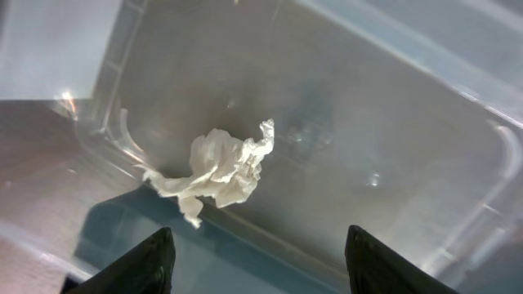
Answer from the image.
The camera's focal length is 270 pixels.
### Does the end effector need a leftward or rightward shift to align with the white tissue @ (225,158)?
Left

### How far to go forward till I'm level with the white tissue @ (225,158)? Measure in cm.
About 8.2 centimeters

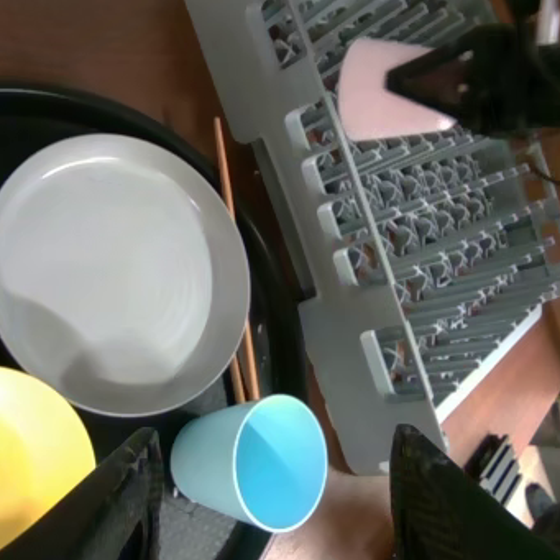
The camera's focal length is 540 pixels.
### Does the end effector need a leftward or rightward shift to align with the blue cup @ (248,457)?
Left

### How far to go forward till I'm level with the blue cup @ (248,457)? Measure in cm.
About 20.2 centimeters

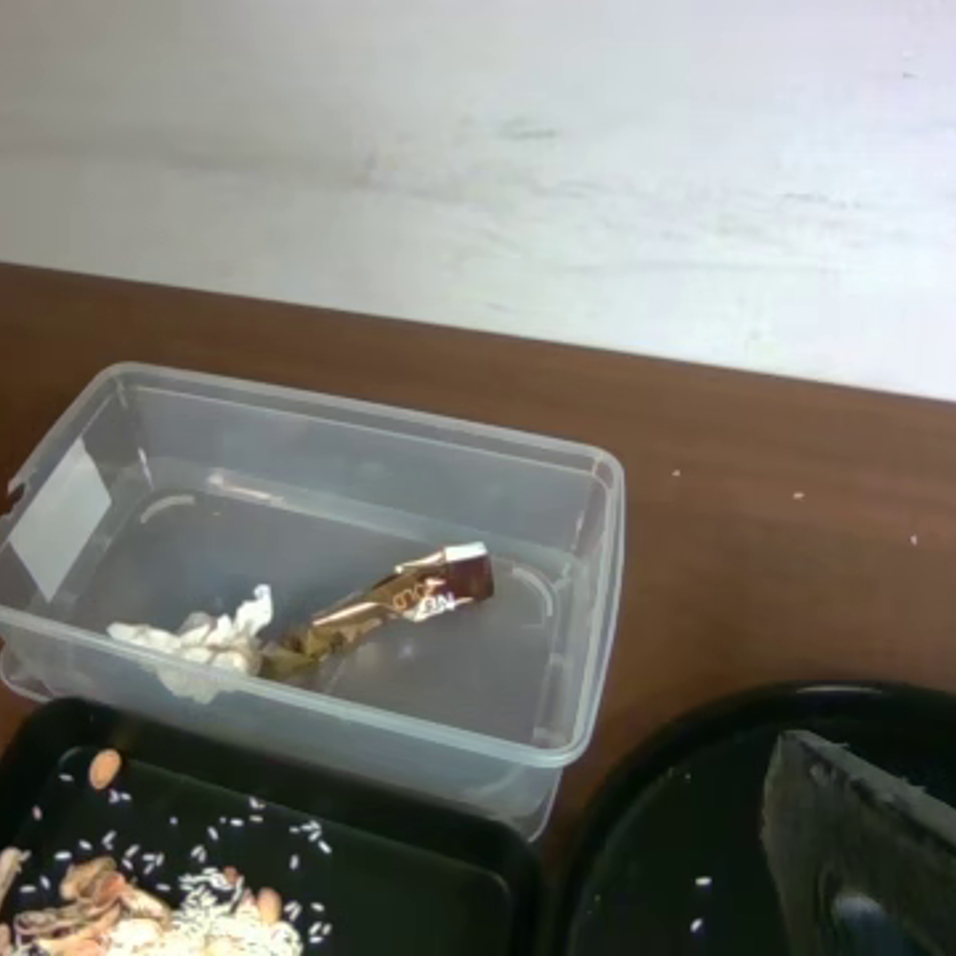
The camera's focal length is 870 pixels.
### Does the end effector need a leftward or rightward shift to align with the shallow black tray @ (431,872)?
Right

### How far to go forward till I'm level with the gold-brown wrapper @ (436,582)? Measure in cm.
About 35.2 centimeters

